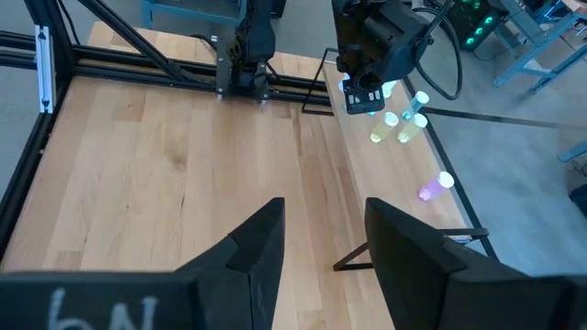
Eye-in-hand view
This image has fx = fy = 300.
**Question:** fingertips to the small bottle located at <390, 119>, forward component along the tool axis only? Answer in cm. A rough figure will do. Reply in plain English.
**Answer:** For the fingertips to be even with the small bottle located at <390, 119>, the arm must advance 41 cm.

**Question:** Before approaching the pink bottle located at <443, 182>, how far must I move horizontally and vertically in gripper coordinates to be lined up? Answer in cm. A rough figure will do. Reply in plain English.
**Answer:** The sideways and vertical offset from the gripper's axis to the pink bottle located at <443, 182> is 23 cm right and 14 cm down.

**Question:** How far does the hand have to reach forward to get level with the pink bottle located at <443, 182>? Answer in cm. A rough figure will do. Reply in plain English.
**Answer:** The pink bottle located at <443, 182> lies ahead of the gripper tips, along the gripper axis, by 34 cm.

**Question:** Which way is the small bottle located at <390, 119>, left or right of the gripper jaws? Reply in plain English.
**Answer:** The small bottle located at <390, 119> is positioned to the gripper's right.

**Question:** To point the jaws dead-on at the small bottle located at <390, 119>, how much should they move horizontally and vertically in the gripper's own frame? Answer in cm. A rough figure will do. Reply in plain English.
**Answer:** The sideways and vertical offset from the gripper's axis to the small bottle located at <390, 119> is 16 cm right and 5 cm down.

